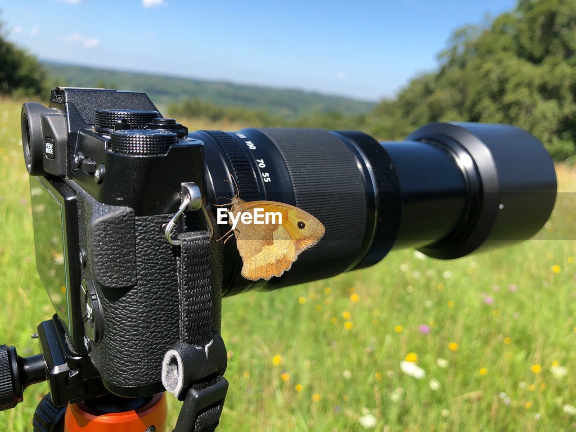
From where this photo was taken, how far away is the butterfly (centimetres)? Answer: 20
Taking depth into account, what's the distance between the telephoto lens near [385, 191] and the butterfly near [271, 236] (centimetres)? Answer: 7
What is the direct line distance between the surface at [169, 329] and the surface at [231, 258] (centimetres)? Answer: 4
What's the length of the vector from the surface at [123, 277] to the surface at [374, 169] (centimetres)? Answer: 12
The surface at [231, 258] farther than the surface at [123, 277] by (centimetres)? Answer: 4
